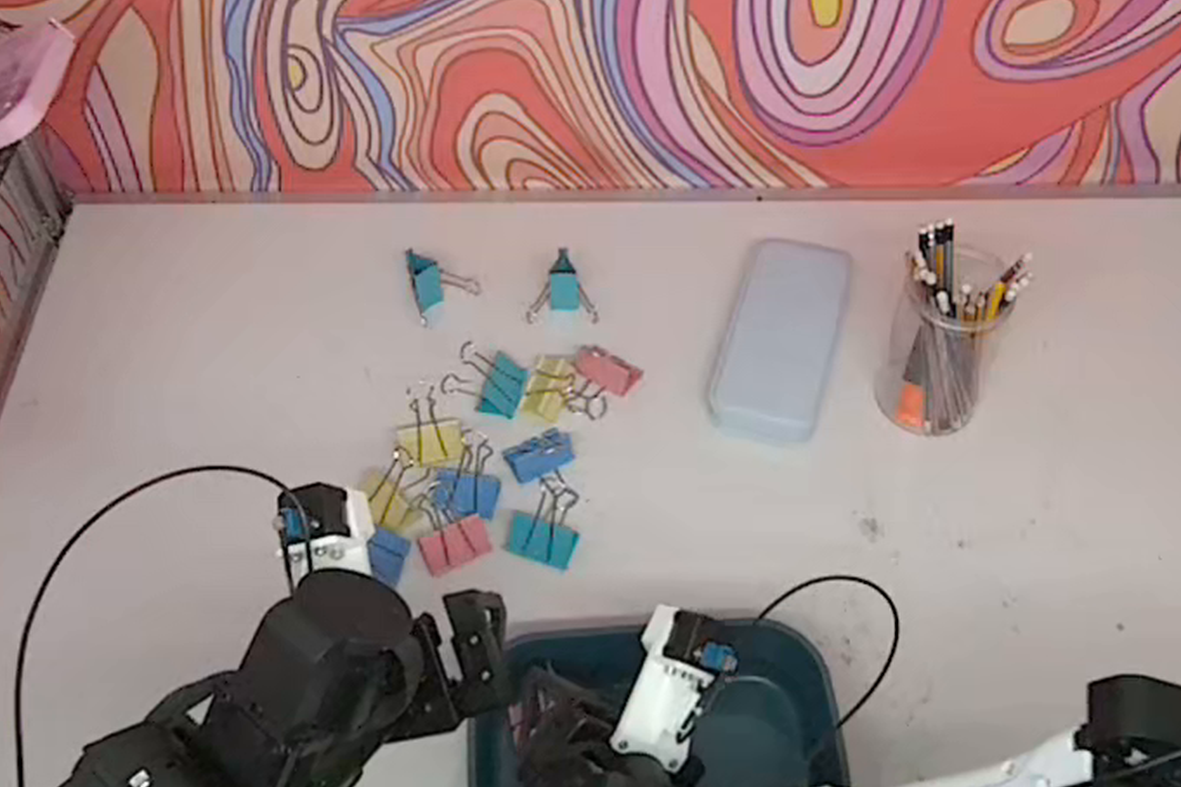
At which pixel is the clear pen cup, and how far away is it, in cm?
(951, 305), 93.3 cm
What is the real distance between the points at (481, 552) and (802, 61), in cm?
52.8
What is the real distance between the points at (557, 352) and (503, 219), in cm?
21.3
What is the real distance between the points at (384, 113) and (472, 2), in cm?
15.1
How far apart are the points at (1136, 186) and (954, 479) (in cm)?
43.1
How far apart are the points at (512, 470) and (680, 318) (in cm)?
21.2
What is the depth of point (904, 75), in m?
1.17
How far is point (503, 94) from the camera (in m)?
1.18
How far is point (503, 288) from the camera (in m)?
1.13
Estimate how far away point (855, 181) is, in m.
1.25
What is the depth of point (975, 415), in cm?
105.5
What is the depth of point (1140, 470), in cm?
103.6
